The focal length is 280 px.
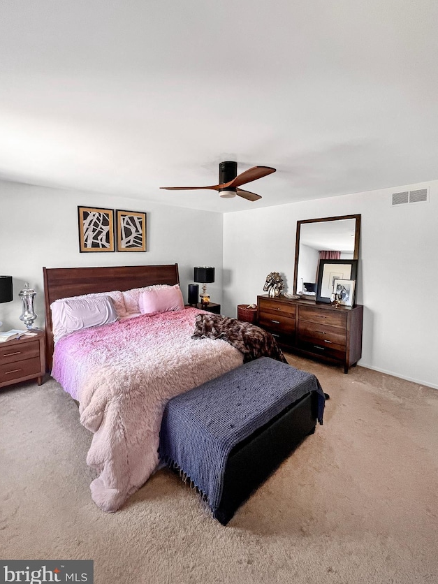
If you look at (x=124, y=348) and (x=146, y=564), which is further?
(x=124, y=348)

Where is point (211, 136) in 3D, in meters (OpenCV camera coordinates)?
(-0.05, -1.09, 1.94)

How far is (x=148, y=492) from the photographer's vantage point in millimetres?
1783

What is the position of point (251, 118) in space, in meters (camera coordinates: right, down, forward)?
(0.20, -1.06, 1.69)

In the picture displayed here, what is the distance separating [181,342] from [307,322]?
1928 millimetres

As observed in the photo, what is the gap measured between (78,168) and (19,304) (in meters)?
1.85

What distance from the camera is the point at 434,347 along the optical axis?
314 centimetres

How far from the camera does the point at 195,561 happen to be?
1378mm

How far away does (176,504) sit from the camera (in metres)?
1.70

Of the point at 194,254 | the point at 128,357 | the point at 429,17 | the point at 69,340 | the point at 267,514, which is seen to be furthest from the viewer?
the point at 194,254

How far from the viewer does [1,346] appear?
9.39 ft

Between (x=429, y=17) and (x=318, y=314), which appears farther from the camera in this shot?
(x=318, y=314)

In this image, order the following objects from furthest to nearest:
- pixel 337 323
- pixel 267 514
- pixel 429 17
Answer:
pixel 337 323
pixel 267 514
pixel 429 17

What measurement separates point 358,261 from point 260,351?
196 centimetres

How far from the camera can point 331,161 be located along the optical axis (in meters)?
2.42

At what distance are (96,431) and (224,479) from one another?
922 mm

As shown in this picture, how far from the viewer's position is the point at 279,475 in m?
1.92

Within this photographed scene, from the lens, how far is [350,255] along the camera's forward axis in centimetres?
376

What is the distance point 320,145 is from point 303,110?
1.89 ft

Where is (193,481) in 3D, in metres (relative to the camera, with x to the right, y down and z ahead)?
(-0.16, 1.19, 1.73)

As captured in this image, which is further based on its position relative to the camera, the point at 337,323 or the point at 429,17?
the point at 337,323

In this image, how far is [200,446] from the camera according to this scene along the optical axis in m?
1.65

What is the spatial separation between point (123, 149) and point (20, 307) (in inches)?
95.6
